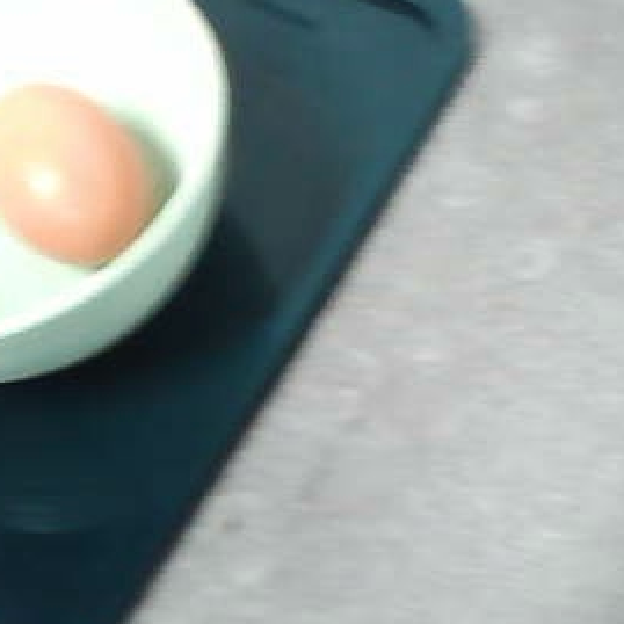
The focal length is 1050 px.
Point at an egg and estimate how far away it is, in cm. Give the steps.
Position in the image: (68, 179)
Opposite edges: (15, 229), (111, 116)
Size in pixels = √((111 - 15)² + (229 - 116)²) = 148 px
True size ≈ 4.0 cm
Distance from the camera = focal length × true size / size in pixels = 1050 × 4.0 / 148 = 28.4 cm
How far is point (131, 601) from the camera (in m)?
0.267
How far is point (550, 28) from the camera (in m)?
0.348
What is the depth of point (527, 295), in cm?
30.4
